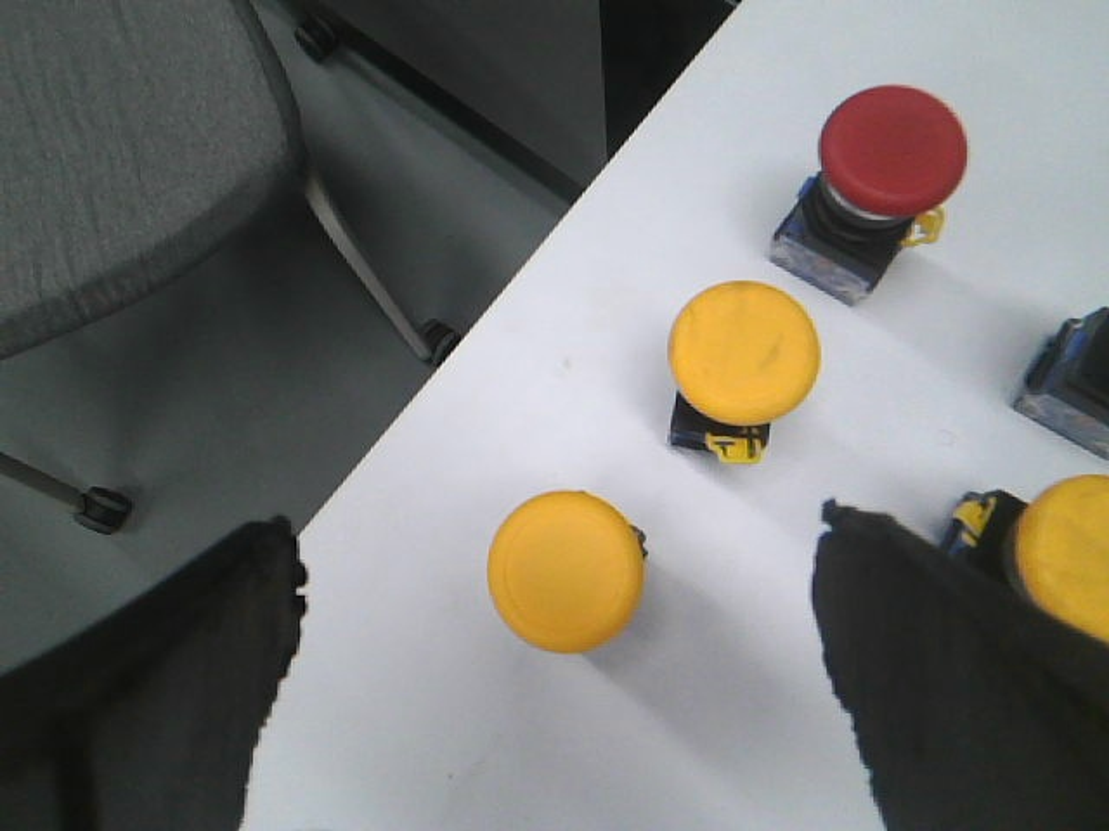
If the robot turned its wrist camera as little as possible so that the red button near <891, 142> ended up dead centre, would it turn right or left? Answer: Right
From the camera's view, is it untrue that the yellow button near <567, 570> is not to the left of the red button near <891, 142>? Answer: Yes
